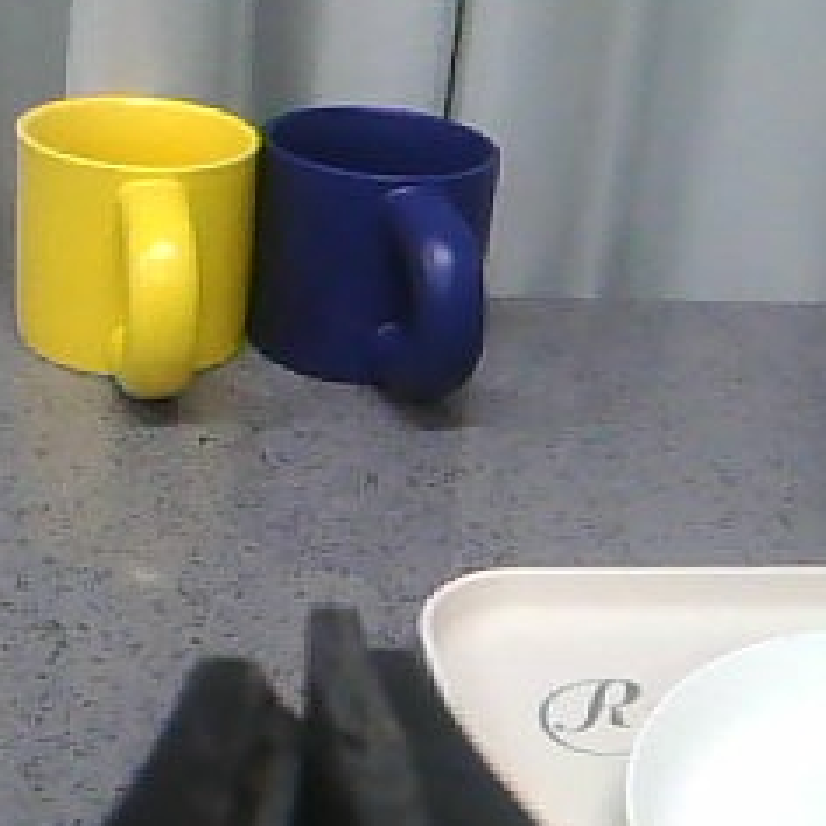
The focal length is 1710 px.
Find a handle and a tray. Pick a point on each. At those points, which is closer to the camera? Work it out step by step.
Handle: pixel (428, 351), depth: about 58.0 cm
Tray: pixel (554, 663), depth: about 46.8 cm
Compare the depths: 46.8 < 58.0
Answer: tray
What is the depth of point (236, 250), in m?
0.620
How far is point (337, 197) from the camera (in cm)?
59.7
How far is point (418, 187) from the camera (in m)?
0.590
